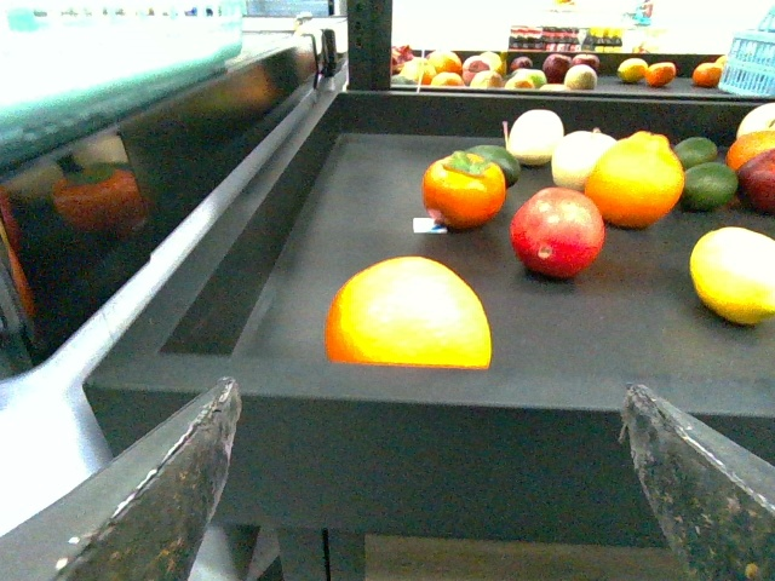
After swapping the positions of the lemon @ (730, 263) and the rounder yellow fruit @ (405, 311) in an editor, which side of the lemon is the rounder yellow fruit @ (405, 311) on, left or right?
right

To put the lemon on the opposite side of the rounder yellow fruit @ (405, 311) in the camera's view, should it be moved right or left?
left

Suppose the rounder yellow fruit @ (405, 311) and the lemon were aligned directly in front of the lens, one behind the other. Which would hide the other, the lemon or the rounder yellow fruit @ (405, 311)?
the rounder yellow fruit

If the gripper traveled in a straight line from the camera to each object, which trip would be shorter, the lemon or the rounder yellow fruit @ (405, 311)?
the rounder yellow fruit

